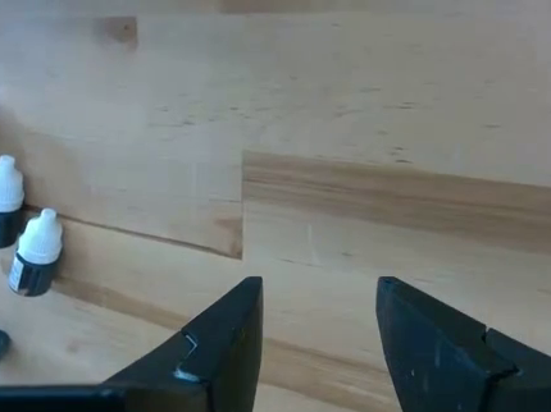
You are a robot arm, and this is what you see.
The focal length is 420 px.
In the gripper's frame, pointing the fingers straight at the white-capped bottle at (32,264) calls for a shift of 0.131 m to the left and 0.028 m down.
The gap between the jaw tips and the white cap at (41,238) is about 0.150 m.
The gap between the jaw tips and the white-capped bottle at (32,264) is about 0.156 m.
